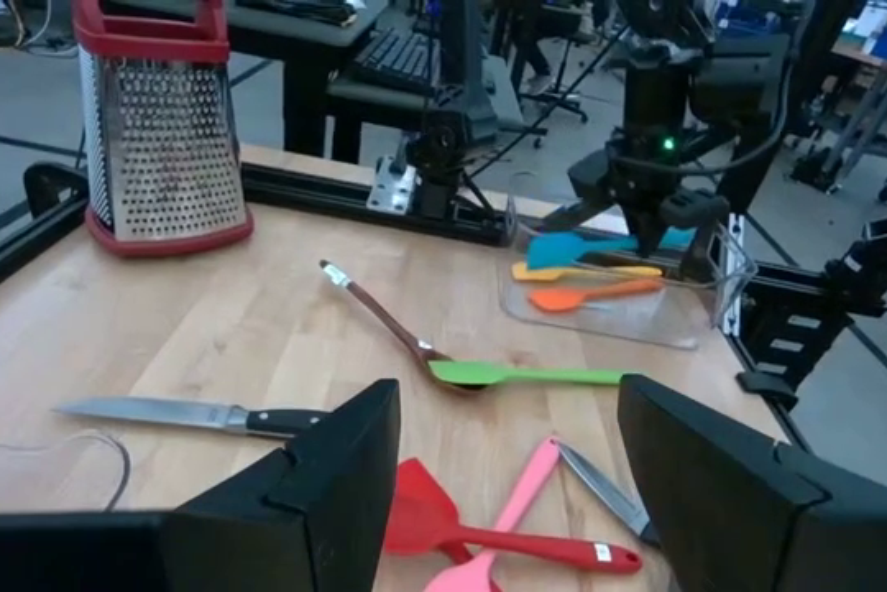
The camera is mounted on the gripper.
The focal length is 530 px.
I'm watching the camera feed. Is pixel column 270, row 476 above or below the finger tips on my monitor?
In the picture, pixel column 270, row 476 is below the finger tips.
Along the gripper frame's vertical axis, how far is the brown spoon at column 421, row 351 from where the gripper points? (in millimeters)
Shift 148 millimeters down.
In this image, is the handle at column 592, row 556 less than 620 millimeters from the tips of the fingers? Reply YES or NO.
YES
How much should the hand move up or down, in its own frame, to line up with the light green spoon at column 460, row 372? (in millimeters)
Shift 156 millimeters down.
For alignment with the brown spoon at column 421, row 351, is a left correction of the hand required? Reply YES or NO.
YES
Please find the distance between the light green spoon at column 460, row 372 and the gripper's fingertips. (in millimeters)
About 348 millimeters.
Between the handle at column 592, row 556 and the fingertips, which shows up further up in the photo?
In the photo, the fingertips appear further up.
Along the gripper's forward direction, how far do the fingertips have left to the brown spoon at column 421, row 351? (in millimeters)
335 millimeters or so.
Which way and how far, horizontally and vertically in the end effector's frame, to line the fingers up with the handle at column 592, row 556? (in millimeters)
Move 76 millimeters right and 212 millimeters down.
